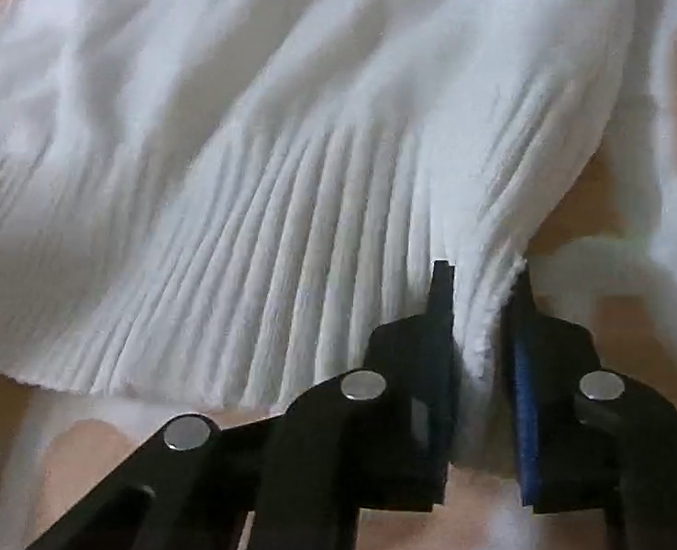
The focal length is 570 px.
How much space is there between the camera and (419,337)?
0.10 metres

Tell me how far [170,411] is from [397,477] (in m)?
0.09

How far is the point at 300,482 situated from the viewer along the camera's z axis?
69 mm

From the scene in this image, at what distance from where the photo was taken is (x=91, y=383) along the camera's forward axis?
15.1cm

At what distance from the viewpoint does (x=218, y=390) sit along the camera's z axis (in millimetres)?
138

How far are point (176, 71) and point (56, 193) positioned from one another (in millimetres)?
63

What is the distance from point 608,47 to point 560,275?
0.227ft

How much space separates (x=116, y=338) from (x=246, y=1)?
12.6 centimetres

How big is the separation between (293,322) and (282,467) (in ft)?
0.22

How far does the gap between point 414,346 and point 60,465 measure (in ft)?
0.39

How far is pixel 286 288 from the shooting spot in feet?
0.46

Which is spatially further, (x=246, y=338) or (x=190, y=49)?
(x=190, y=49)

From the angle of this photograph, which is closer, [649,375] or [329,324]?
[649,375]

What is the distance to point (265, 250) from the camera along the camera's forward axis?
0.15 m

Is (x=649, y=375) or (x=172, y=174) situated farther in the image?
(x=172, y=174)

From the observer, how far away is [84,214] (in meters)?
0.18

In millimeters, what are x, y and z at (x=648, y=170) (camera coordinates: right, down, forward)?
(79, -25, 128)

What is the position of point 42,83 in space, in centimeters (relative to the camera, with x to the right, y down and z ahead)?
(-14.5, -7.8, 23.2)

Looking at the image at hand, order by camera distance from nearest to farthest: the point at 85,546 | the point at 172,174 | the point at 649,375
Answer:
1. the point at 85,546
2. the point at 649,375
3. the point at 172,174

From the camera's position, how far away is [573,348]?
0.09m

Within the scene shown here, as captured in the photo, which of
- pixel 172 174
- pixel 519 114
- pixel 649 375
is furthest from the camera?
pixel 172 174

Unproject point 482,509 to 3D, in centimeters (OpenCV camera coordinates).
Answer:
(2.7, 5.1, 11.0)

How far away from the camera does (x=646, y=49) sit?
143 millimetres
